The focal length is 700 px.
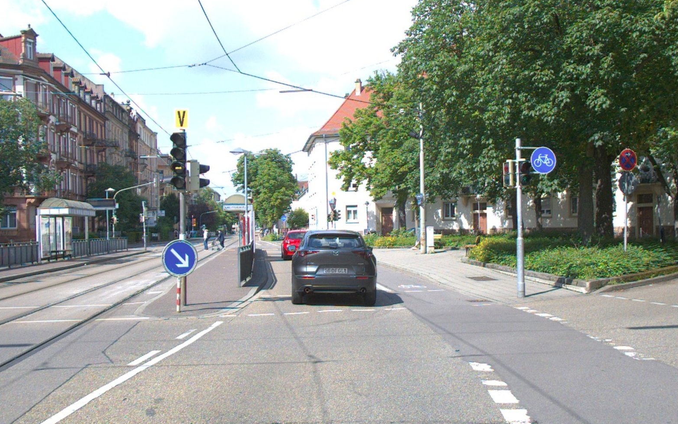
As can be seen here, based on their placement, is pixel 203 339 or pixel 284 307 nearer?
pixel 203 339

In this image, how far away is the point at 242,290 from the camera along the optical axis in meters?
17.3

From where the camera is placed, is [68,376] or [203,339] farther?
[203,339]

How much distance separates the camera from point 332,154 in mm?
63060

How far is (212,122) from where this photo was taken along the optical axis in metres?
13.8

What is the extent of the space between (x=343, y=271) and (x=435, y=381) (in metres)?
6.93

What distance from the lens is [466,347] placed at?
29.5 feet

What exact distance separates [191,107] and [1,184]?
39286 mm

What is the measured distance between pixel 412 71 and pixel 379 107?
1572 inches

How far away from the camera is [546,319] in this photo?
1154cm

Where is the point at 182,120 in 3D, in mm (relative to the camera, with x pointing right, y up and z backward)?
(-3117, 1738, -13902)

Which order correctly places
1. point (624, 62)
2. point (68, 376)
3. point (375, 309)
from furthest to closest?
point (624, 62) → point (375, 309) → point (68, 376)

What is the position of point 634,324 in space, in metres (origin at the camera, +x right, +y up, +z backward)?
(4.54, -1.65, -10.73)

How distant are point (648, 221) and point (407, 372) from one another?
49477 mm

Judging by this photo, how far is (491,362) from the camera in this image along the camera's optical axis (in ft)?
26.5

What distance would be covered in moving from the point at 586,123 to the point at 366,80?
1728 inches

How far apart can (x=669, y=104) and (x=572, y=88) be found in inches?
126

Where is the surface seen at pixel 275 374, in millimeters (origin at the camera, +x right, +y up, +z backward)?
(-682, -1652, -7436)

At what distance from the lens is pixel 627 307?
12.9 m

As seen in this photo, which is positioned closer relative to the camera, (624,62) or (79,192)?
(624,62)

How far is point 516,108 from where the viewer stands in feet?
68.3

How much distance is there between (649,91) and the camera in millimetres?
22282

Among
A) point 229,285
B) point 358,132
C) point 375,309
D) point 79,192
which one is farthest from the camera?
point 79,192
